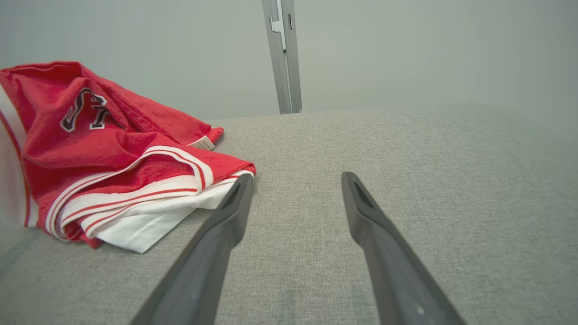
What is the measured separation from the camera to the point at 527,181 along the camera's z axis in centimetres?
21.8

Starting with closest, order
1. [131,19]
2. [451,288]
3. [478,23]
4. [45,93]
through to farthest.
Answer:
[451,288]
[45,93]
[478,23]
[131,19]

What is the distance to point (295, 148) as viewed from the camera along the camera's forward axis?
0.298 metres

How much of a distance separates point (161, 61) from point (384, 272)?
0.787 metres

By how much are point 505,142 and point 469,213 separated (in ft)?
0.518

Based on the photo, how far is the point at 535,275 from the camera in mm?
148

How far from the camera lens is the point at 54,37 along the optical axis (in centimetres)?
62.6

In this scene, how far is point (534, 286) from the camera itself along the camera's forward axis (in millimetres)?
143

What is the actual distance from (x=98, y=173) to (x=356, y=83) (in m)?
0.639

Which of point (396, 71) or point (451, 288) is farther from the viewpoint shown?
point (396, 71)

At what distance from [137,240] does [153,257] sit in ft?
0.067

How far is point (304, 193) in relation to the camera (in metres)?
0.230

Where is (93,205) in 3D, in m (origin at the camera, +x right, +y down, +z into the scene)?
(-0.177, 0.040, 0.197)

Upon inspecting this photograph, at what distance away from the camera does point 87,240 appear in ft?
0.657

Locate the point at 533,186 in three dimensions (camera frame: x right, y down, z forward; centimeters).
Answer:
(24.6, 2.5, 21.2)

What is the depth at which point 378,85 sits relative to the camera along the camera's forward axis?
0.658 m

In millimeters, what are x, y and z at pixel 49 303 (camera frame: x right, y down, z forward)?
(-194, 115, 168)

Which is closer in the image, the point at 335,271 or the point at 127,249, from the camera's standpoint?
the point at 335,271

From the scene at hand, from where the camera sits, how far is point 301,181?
245 mm

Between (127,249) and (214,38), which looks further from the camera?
(214,38)

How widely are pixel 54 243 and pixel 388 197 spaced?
13.21 inches

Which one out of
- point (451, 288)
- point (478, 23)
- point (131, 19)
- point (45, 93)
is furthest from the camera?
point (131, 19)

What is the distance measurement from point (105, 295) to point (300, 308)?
0.153m
